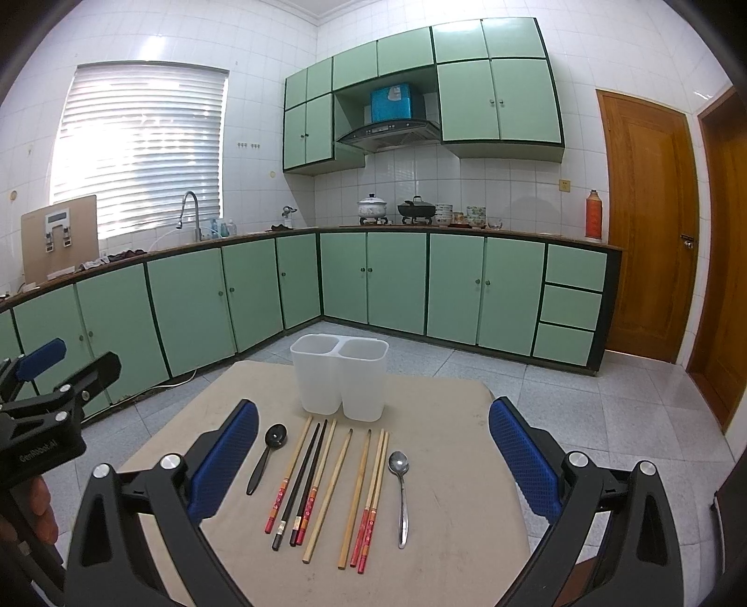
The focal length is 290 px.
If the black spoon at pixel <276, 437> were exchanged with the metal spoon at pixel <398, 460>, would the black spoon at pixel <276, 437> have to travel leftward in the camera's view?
No
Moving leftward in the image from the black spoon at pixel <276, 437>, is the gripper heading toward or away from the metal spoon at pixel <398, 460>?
Away from
